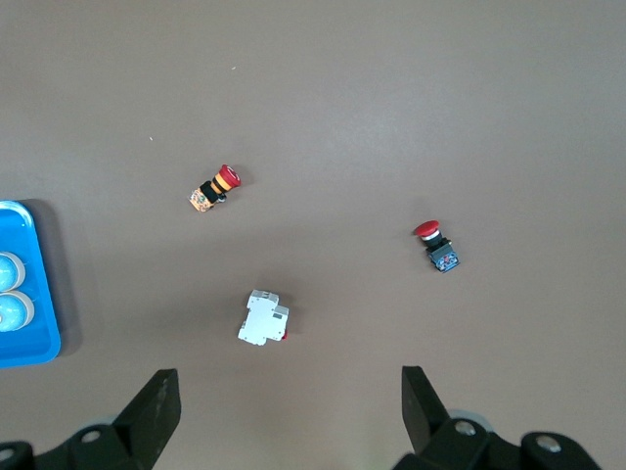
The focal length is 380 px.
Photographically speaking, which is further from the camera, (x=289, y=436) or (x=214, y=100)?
(x=289, y=436)

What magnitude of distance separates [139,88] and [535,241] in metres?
0.668

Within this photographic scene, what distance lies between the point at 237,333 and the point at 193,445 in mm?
225

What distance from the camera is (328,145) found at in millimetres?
586

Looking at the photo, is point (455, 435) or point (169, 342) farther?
point (169, 342)

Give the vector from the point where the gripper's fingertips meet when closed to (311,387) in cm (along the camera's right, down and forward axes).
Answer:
(0.4, 19.9, 48.4)

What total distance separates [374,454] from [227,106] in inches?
25.20

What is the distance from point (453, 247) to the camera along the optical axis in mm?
611

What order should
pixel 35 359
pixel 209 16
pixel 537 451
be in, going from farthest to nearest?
pixel 35 359 → pixel 209 16 → pixel 537 451

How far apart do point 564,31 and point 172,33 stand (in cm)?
58.5

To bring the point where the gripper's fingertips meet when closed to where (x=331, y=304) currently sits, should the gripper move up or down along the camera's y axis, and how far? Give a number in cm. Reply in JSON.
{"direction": "down", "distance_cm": 5.2}

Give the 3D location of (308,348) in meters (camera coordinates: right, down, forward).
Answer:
(-0.011, 0.188, 0.637)

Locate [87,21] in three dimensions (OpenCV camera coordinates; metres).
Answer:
(-0.339, -0.320, 0.557)

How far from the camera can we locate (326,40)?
0.562 m

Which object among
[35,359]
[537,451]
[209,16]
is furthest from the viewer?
[35,359]

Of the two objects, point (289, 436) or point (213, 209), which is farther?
point (289, 436)

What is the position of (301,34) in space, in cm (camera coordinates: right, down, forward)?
(-2.0, -30.1, 56.1)

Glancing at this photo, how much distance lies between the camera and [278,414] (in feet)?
2.151

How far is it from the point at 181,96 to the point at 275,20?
0.181 m

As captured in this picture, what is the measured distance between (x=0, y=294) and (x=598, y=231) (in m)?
0.954

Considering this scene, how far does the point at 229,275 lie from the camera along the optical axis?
61.8 centimetres

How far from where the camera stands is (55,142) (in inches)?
22.99

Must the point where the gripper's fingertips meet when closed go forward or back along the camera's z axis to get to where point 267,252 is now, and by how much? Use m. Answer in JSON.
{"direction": "forward", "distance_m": 0.448}

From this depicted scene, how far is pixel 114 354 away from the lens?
25.11 inches

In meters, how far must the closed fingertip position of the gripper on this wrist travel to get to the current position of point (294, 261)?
0.452

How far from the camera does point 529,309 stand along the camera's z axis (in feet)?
2.058

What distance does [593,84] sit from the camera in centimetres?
57.1
